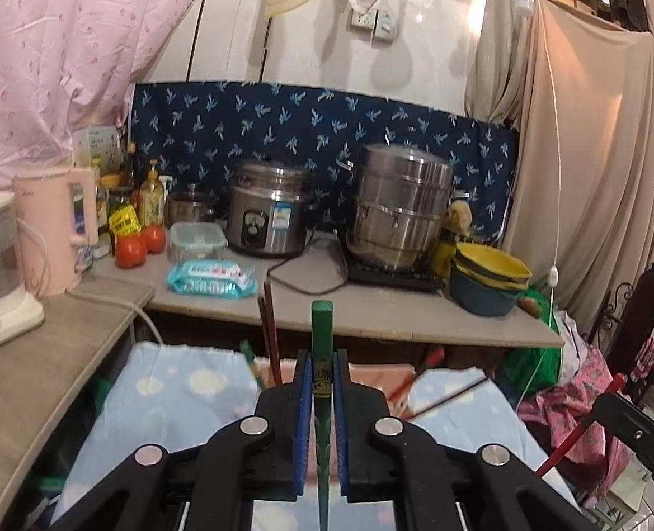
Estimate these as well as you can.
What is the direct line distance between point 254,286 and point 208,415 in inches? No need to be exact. 14 inches
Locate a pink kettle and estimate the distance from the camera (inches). 52,230, 19 inches
